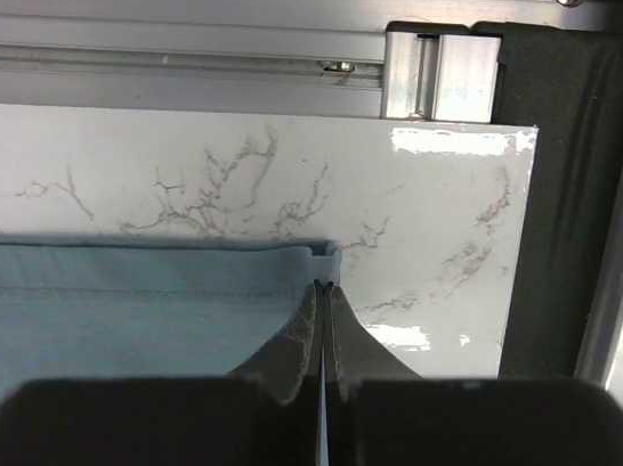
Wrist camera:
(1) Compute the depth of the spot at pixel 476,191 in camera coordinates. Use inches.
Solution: 5.9 inches.
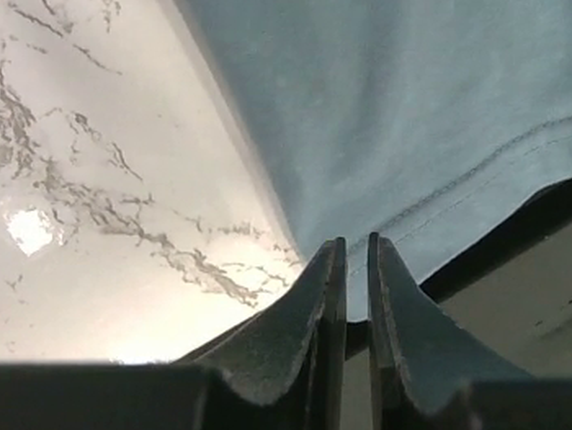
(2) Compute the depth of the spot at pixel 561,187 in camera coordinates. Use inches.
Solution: 8.7 inches.
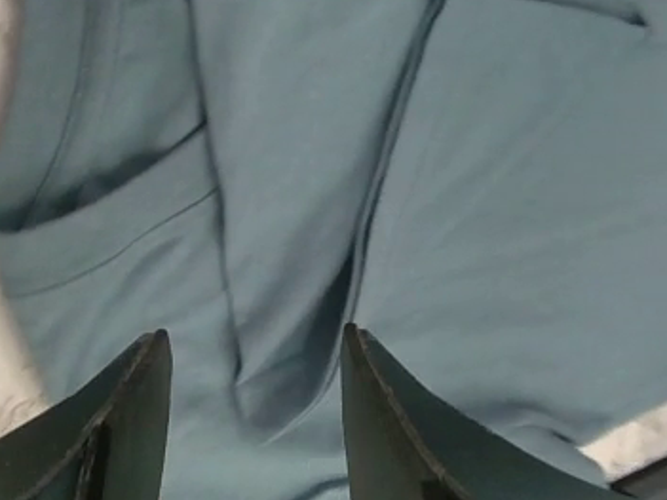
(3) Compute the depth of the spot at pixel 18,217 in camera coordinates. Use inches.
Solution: 8.2 inches.
